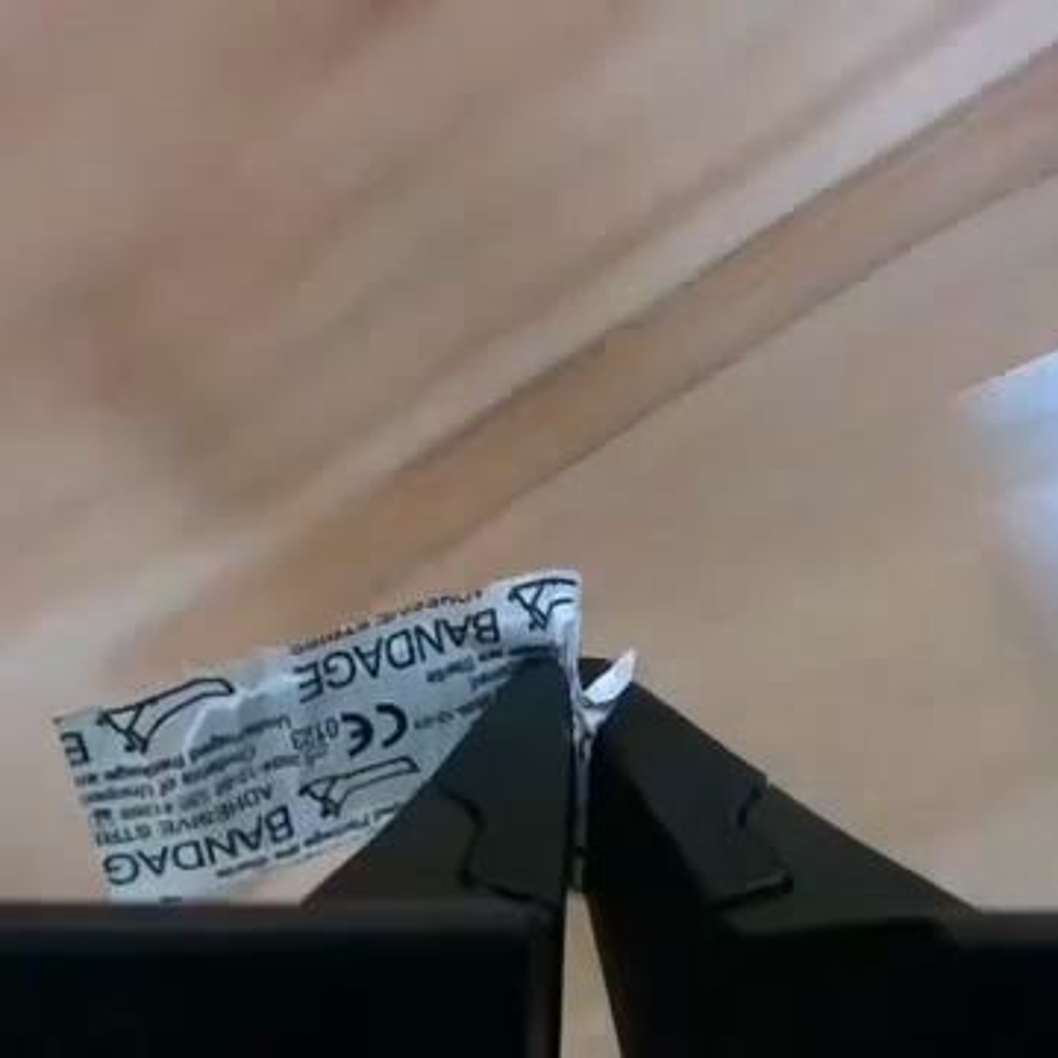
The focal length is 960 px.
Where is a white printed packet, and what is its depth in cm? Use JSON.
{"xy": [251, 768], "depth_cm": 10.5}
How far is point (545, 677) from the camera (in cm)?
9.4
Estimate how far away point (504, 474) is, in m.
0.121
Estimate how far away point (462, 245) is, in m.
0.113
